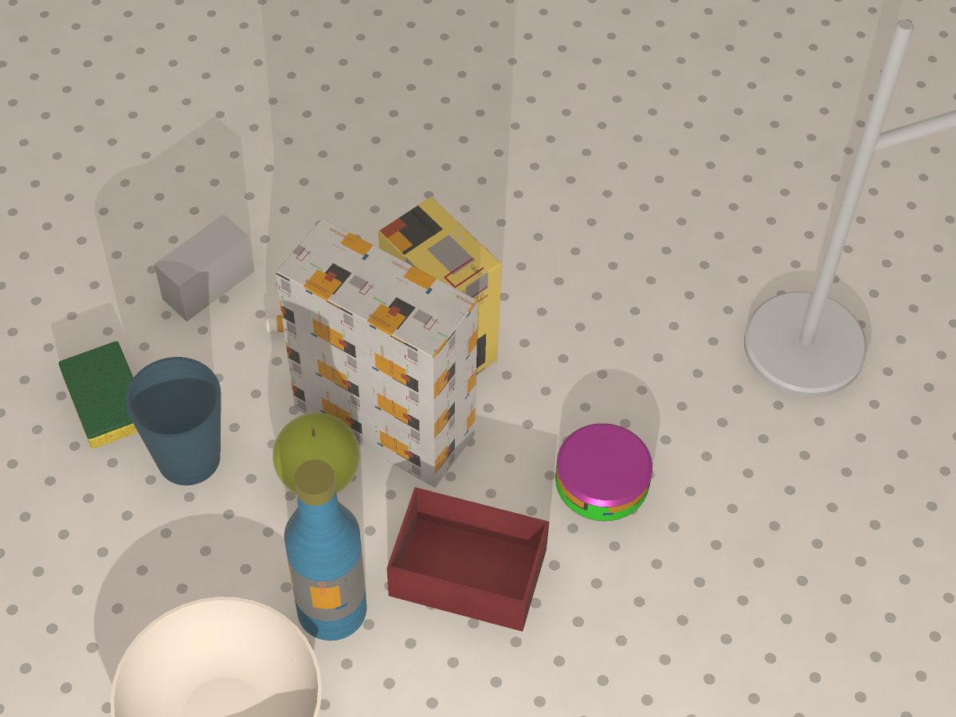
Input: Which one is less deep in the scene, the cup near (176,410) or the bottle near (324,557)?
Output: the bottle
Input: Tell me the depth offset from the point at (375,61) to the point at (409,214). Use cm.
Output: -31 centimetres
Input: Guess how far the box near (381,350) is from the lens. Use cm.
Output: 140 centimetres
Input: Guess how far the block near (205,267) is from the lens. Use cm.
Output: 160 centimetres
